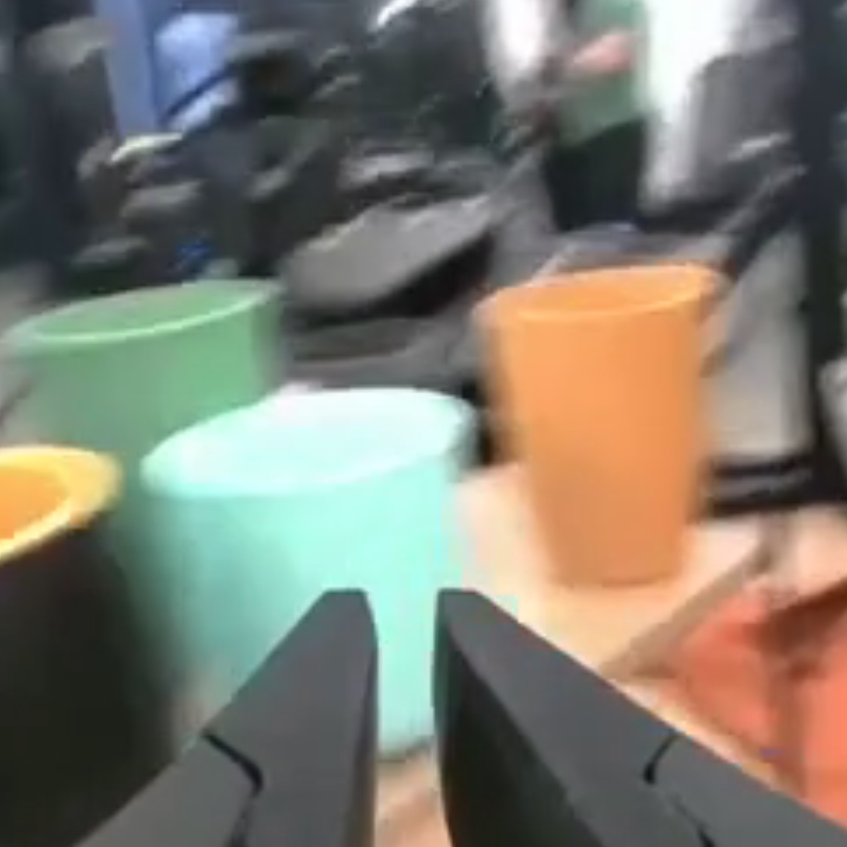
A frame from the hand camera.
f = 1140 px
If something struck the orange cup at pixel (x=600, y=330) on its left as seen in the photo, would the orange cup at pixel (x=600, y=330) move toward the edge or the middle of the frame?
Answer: the edge
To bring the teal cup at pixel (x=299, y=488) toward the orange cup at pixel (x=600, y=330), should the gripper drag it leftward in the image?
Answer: no
